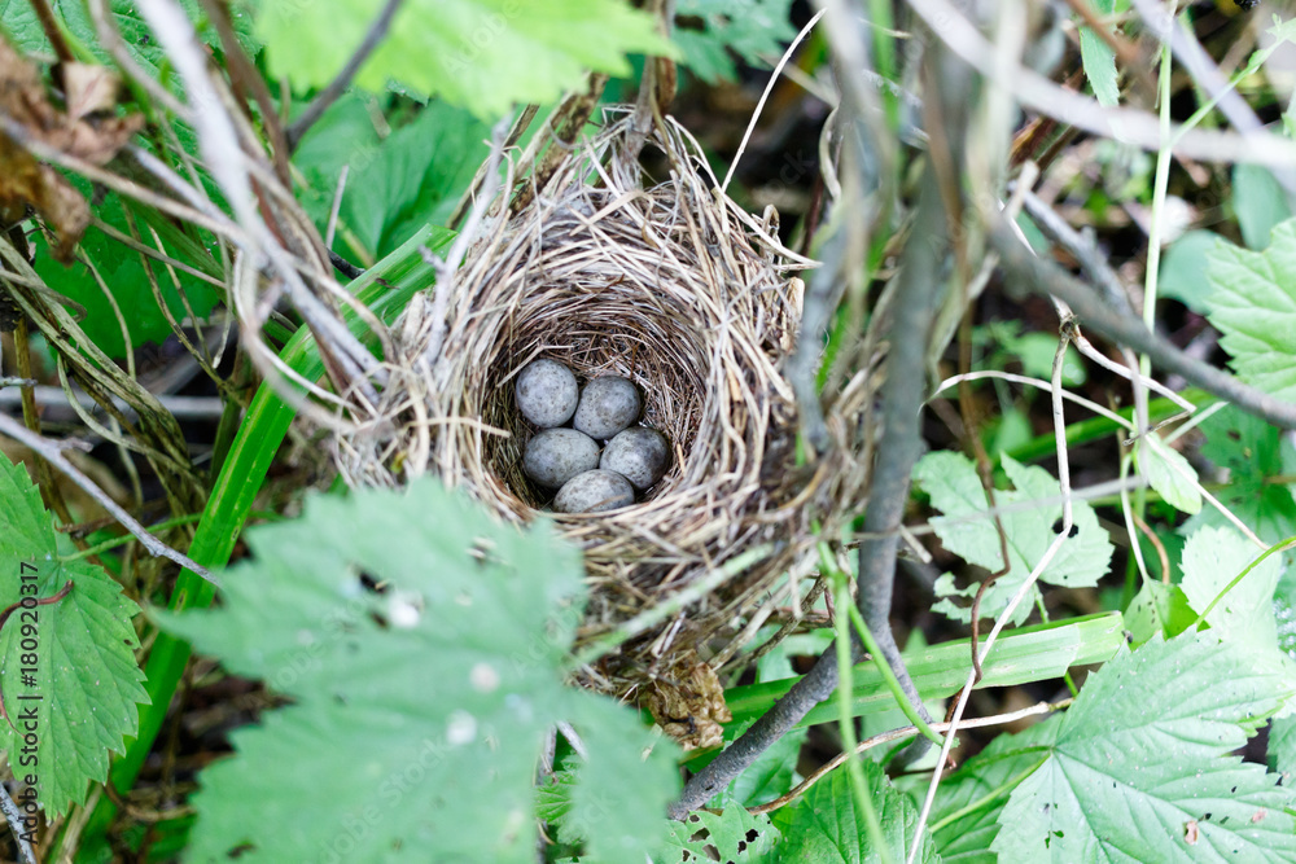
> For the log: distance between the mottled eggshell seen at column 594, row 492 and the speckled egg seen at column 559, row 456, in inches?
0.9 inches
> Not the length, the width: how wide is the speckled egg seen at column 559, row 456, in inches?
0.6 inches
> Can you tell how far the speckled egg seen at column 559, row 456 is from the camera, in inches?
10.1 inches
